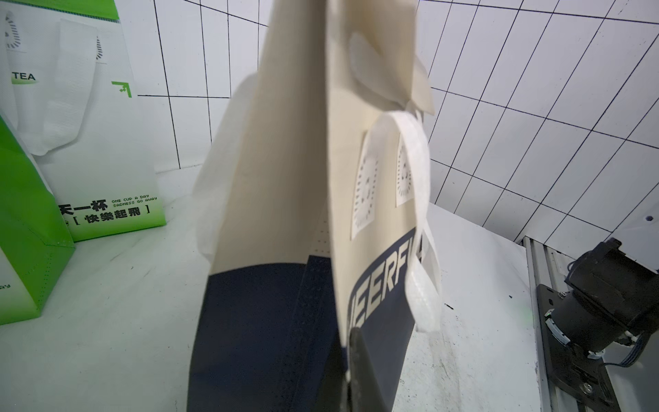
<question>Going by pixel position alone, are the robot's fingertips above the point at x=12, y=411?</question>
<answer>Yes.</answer>
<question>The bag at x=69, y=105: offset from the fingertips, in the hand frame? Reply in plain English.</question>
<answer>28.2 cm left, 6.8 cm up and 19.7 cm forward from the fingertips.</answer>
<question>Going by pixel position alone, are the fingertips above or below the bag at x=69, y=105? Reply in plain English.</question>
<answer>In the image, the fingertips are below the bag at x=69, y=105.</answer>
